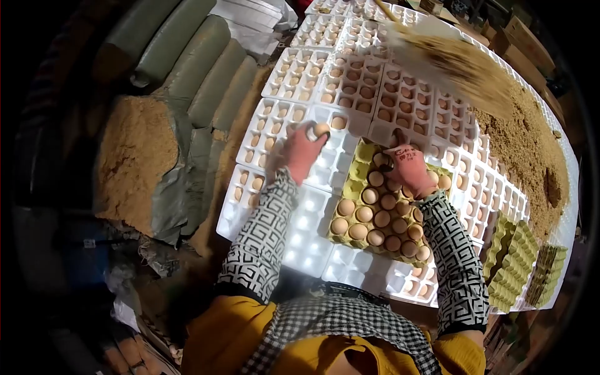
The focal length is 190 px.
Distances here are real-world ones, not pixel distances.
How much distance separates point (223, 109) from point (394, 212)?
1.282 meters

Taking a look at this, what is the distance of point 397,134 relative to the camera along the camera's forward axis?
0.388 m

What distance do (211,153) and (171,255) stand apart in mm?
871

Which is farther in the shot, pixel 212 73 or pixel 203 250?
pixel 203 250

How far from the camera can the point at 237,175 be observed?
23.52 inches

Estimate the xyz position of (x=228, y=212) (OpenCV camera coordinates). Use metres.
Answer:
(-0.244, 0.064, 0.602)

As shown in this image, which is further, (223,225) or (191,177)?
(191,177)

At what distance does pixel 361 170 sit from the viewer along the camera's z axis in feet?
1.634

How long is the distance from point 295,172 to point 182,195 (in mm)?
772

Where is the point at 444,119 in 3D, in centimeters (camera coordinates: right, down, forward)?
(47.3, -24.3, 47.2)

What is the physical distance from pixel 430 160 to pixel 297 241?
46.5 centimetres

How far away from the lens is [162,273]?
45.91 inches

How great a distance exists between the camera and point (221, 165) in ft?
4.344

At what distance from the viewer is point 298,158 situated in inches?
15.83

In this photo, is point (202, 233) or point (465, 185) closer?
point (465, 185)

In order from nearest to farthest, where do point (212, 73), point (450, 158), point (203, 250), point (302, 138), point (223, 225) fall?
point (302, 138)
point (450, 158)
point (223, 225)
point (212, 73)
point (203, 250)

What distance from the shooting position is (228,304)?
8.19 inches

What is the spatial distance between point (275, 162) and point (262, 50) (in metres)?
1.273

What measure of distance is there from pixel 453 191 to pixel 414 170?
241 millimetres

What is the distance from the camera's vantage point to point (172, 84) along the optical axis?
2.324 ft

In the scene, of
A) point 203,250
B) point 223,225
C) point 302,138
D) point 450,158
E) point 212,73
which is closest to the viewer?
point 302,138

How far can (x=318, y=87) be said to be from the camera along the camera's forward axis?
53.5cm

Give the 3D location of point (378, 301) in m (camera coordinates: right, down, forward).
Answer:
(0.206, 0.294, 0.430)
